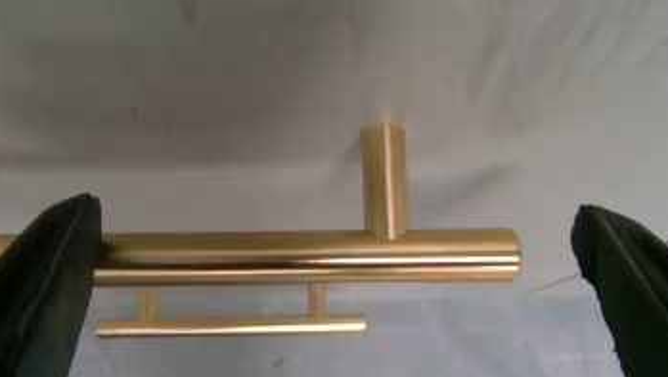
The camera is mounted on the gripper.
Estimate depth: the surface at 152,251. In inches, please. Approximately 6.1 in.
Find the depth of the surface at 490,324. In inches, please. Approximately 21.5 in.
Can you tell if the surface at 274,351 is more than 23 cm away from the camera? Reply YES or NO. YES.
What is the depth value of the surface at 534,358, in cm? Approximately 53.9 cm.
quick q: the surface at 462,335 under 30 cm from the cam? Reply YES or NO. NO.
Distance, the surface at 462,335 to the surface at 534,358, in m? Approximately 0.065 m.
